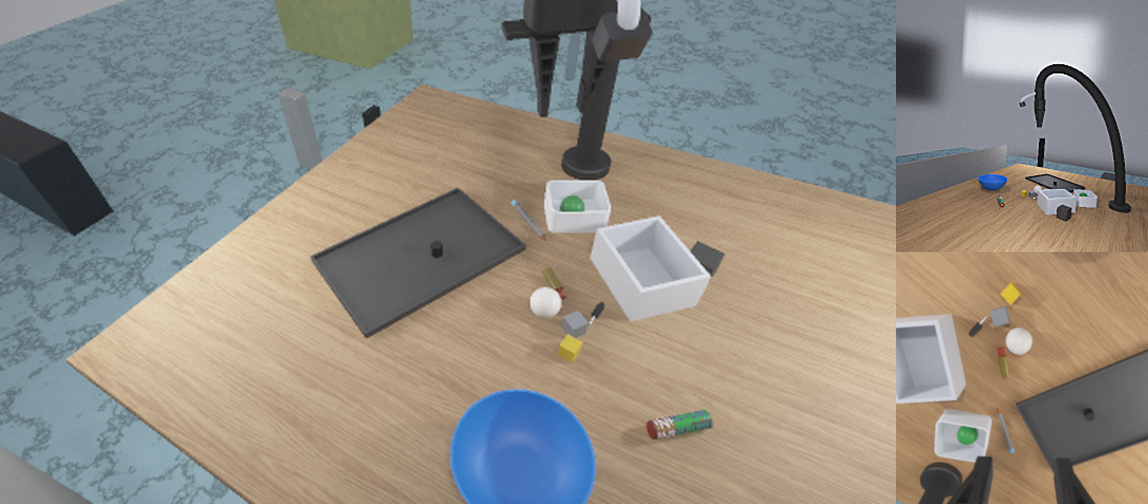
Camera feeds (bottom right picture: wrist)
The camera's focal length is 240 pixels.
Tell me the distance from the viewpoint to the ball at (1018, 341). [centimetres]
38.1 cm
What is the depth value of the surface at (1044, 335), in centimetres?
41.9 cm
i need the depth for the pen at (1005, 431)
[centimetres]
48.5 cm
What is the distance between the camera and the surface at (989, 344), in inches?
16.9 in
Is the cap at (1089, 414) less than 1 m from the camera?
yes
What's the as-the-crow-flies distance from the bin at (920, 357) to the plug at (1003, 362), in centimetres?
14.8 cm
